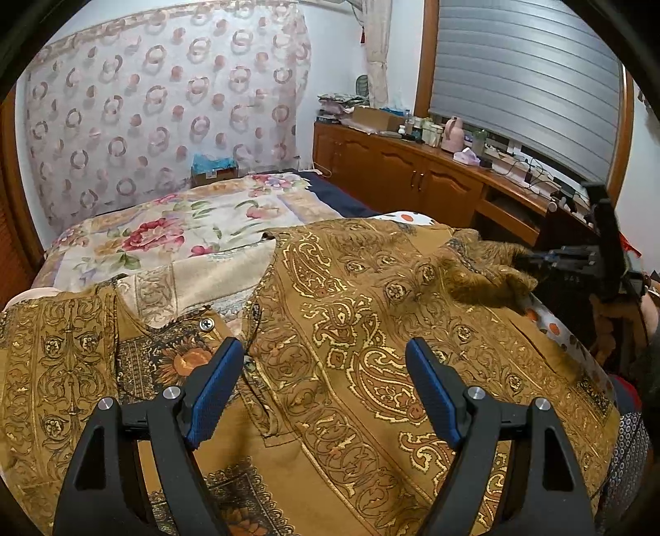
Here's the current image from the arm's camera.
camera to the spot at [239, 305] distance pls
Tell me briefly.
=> I'd estimate 212 millimeters.
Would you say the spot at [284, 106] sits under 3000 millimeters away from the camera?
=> Yes.
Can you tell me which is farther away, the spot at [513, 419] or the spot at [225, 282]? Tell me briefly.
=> The spot at [225, 282] is further.
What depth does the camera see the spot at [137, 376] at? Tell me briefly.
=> Close to 145 millimeters.
